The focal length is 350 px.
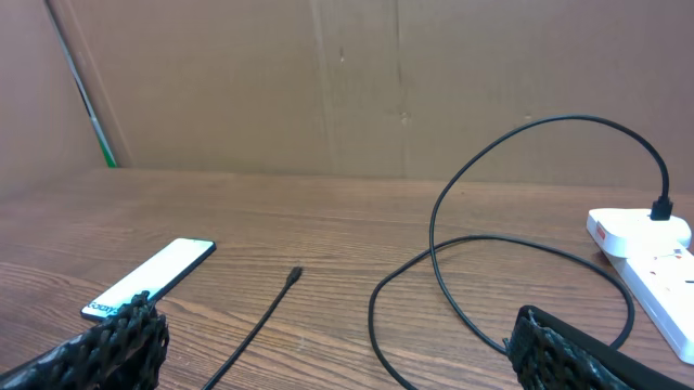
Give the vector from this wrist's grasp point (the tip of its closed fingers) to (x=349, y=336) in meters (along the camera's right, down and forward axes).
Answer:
(0.006, 0.099, 0.233)

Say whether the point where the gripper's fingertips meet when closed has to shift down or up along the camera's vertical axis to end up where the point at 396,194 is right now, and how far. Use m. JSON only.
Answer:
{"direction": "up", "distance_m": 0.033}

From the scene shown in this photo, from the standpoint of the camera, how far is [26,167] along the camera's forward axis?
2.918 feet

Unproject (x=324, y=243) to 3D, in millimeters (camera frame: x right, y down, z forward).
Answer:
(-26, 68, 481)

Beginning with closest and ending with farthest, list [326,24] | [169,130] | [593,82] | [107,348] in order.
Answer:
[107,348]
[593,82]
[326,24]
[169,130]

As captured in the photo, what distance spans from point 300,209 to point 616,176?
0.484 metres

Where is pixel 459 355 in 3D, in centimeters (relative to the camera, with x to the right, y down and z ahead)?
(9.7, 13.7, 29.5)

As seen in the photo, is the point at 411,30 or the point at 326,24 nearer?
the point at 411,30

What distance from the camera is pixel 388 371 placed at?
285 mm

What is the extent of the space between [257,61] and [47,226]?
1.625 feet

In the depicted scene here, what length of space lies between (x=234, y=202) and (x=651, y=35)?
2.150 feet

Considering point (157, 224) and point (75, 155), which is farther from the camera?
point (75, 155)

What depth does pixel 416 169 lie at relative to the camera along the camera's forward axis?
63.4cm

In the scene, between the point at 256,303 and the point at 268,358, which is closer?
the point at 268,358

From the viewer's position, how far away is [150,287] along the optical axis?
0.420m

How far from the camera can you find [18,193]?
33.27 inches

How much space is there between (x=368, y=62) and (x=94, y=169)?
83.2 cm

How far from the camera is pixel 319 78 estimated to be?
63.3 centimetres

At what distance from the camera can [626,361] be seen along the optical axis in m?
0.064

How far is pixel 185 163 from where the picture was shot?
2.918 ft

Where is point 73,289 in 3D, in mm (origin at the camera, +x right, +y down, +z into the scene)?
(-349, 125, 449)

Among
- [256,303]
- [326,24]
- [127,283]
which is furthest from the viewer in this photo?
[326,24]

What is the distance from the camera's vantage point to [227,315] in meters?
0.373

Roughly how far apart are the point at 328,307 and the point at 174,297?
7.40 inches

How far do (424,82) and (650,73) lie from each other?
0.958 ft

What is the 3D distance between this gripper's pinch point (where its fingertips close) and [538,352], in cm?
4.8

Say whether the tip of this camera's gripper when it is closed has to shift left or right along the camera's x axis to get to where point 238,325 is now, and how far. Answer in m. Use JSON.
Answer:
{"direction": "left", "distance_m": 0.108}
